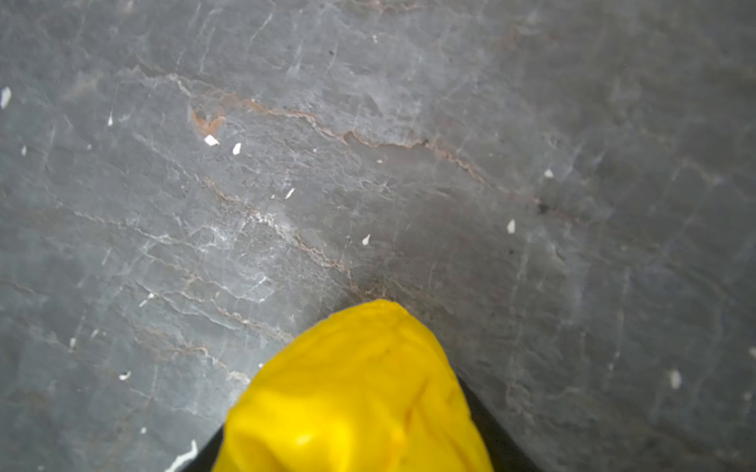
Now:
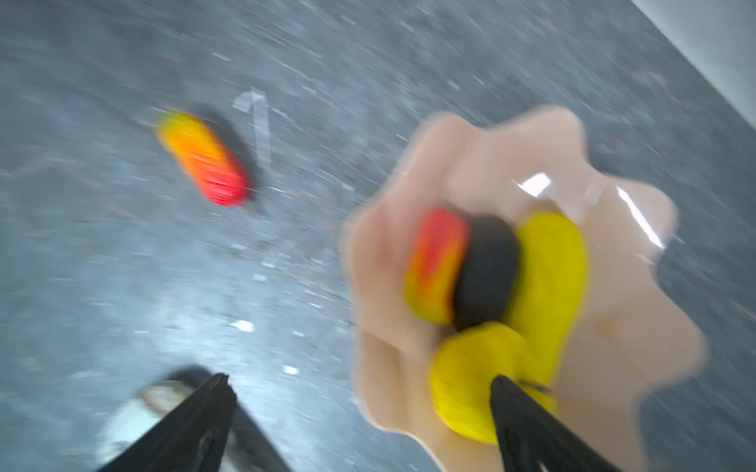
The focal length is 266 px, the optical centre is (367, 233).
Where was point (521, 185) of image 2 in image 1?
out of view
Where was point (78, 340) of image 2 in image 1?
out of view
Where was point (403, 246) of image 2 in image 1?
out of view
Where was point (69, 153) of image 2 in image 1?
out of view
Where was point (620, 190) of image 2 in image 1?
out of view
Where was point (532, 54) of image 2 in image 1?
out of view
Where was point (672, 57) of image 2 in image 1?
out of view
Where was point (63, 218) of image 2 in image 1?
out of view
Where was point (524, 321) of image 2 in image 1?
out of view
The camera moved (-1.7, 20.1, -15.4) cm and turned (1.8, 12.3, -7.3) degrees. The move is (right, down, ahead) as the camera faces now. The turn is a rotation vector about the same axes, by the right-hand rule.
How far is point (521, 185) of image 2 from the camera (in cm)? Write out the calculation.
In image 1: out of view, so can't triangulate
Depth by eye ≈ 22.5 cm
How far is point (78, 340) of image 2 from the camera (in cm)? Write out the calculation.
In image 1: out of view, so can't triangulate
Depth by eye ≈ 21.1 cm
